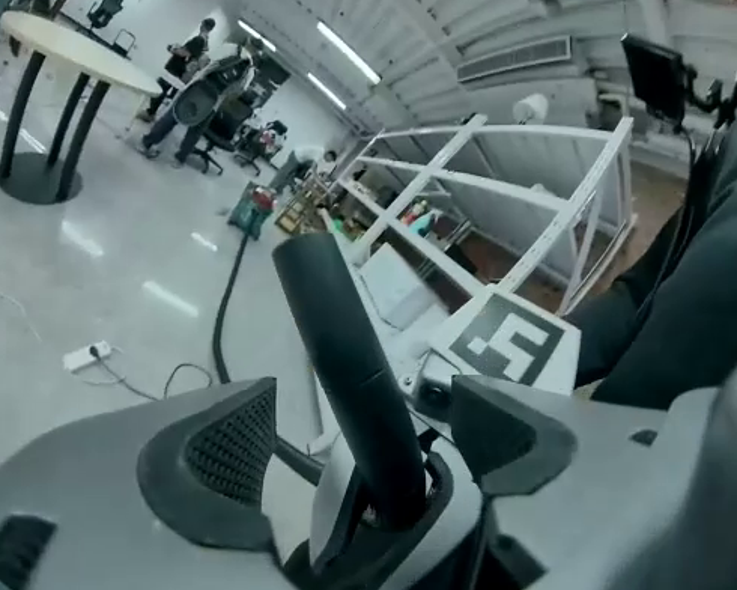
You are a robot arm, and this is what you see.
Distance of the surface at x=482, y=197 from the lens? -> 43.6 inches
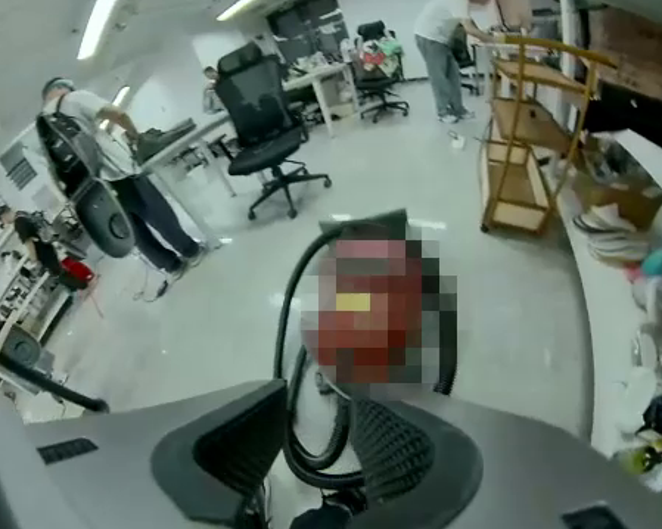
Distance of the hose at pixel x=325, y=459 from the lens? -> 16.9 inches
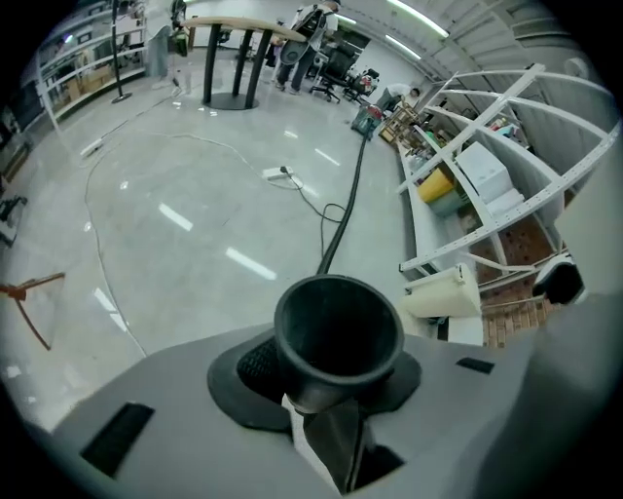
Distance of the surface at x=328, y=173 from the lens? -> 39.2 inches
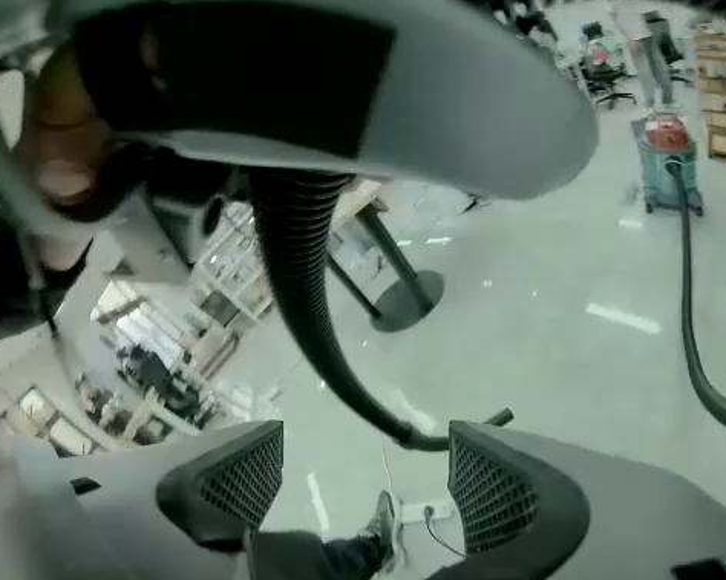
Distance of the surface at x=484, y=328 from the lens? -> 39.9 inches
